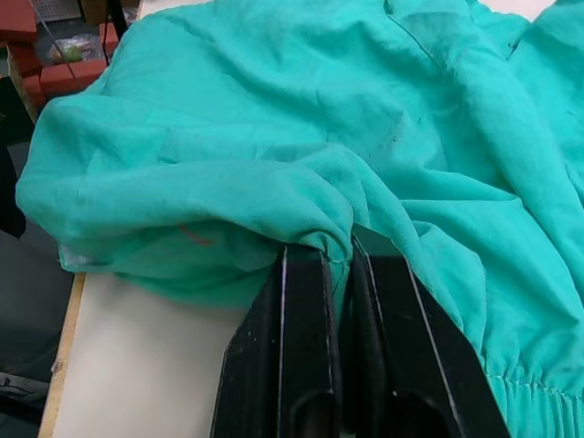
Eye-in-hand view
How much extra depth does the surface at 107,259 have over the surface at 374,284? Answer: Approx. 67 mm.
How much extra depth does the surface at 156,31 have over the surface at 301,176? Answer: Approx. 139 mm.
How much extra depth does the surface at 538,58 have over the surface at 54,155? Answer: Approx. 66 mm.
Estimate how far from the lens the surface at 506,40 is. Answer: Approx. 235 mm.
